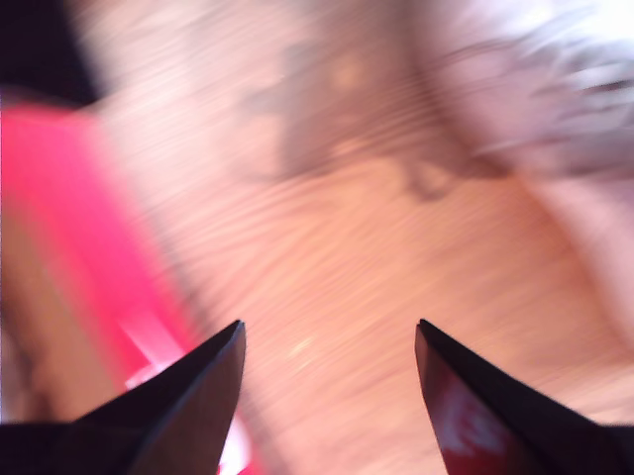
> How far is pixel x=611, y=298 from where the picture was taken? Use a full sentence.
Along the camera's viewing axis, pixel x=611, y=298 is 26.8 cm out.
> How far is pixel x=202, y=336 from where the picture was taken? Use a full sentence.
Along the camera's viewing axis, pixel x=202, y=336 is 28.8 cm out.
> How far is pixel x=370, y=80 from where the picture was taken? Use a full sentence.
Along the camera's viewing axis, pixel x=370, y=80 is 26.1 cm out.
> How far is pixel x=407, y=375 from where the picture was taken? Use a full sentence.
Along the camera's viewing axis, pixel x=407, y=375 is 28.2 cm out.
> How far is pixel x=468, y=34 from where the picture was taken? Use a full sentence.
Along the camera's viewing axis, pixel x=468, y=34 is 25.4 cm out.
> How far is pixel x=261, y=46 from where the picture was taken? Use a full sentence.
Along the camera's viewing axis, pixel x=261, y=46 is 26.3 cm out.
